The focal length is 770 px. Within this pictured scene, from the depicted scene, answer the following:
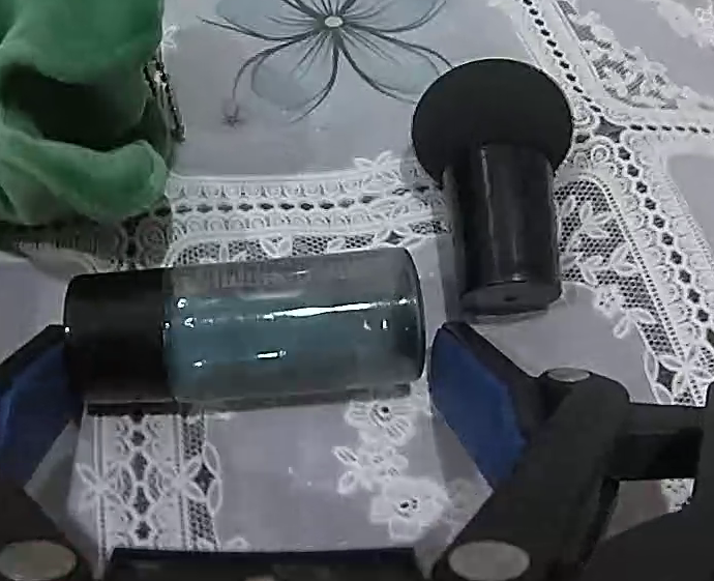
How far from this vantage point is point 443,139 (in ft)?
0.55

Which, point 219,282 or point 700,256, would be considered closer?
point 219,282

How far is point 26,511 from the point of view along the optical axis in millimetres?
65

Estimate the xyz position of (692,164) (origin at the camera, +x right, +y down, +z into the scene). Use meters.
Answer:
(0.087, -0.029, 0.185)

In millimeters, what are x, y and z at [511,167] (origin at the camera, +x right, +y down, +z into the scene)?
(33, -25, 159)

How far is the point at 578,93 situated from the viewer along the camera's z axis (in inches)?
7.79

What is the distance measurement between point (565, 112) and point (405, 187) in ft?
0.14

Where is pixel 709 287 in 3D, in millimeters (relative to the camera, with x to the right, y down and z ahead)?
(79, 2, 162)

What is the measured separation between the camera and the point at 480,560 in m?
0.06

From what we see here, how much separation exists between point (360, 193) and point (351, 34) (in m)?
0.06

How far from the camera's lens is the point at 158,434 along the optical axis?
6.06 inches

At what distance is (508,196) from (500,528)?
0.327 feet

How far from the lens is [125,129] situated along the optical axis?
6.21 inches

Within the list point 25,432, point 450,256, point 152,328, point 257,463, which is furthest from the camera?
point 450,256

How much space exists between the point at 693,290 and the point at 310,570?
129 mm

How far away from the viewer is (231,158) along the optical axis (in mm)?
192

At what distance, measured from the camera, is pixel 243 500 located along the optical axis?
0.485 feet

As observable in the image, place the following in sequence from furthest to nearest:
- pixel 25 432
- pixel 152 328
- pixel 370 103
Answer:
pixel 370 103 → pixel 152 328 → pixel 25 432

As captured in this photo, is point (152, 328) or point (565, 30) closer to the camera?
point (152, 328)

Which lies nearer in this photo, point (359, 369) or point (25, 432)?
point (25, 432)

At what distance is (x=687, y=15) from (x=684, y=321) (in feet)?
0.40

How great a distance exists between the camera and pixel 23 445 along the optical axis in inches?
4.18
